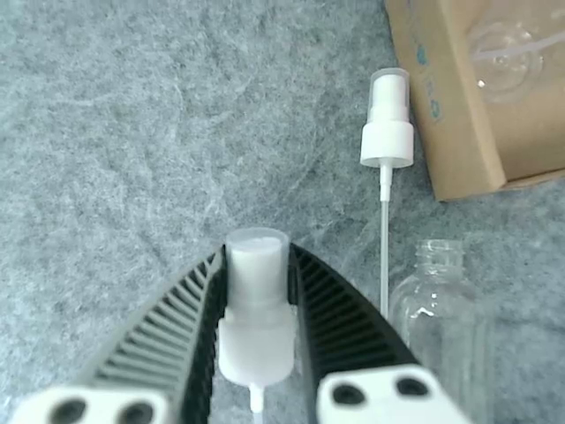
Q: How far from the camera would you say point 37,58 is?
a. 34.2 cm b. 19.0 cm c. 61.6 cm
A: b
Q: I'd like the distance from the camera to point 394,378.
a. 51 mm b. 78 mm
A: b
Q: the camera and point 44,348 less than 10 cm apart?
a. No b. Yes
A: a
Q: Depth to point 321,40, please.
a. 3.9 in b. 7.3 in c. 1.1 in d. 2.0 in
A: b
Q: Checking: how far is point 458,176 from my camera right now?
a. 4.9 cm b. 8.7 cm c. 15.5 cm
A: c
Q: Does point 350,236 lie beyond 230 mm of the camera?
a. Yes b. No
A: b
